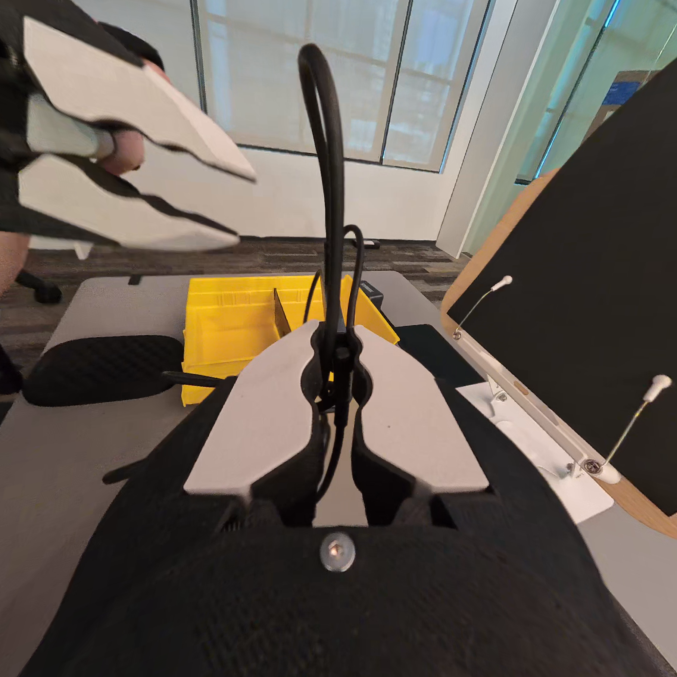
Work out how far the yellow bin at pixel <231, 317> is from the camera's viewpoint.
A. 0.26 metres
B. 0.55 metres
Answer: B. 0.55 metres
Give the depth of point <337, 62> relative to the camera.
A. 1.13 metres
B. 2.41 metres
Answer: B. 2.41 metres
Which one is closer to the lens, point <465, 58> or point <210, 97>, in this image?
A. point <210, 97>
B. point <465, 58>
Answer: A. point <210, 97>
Estimate the real-world distance between the yellow bin at pixel <231, 317> and point <337, 62>.
A. 4.32 metres
B. 2.83 metres
Answer: B. 2.83 metres
Find the difference in distance from the camera, point <259, 321> versus point <520, 338>.
A. 0.23 metres
B. 0.11 metres
Answer: A. 0.23 metres
Find the distance between point <465, 58> and point <172, 58>.
A. 1.09 metres
B. 2.40 metres
Answer: B. 2.40 metres
How far does point <582, 255> lie from the point of view of this shot?
A. 0.58 metres
B. 0.31 metres
Answer: B. 0.31 metres
How far into the scene is point <172, 58>, counting from the camera?
A. 1.27 metres
B. 2.08 metres
C. 3.42 metres
D. 0.77 metres
Answer: B. 2.08 metres
